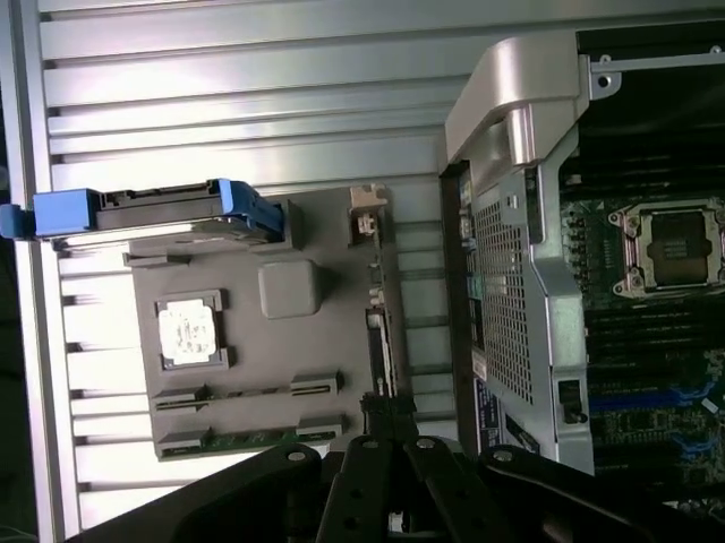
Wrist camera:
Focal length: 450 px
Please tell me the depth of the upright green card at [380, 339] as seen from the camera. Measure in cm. 28.9 cm.
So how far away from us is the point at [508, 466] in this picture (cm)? 9.8 cm.
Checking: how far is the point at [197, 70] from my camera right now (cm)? 36.9 cm.
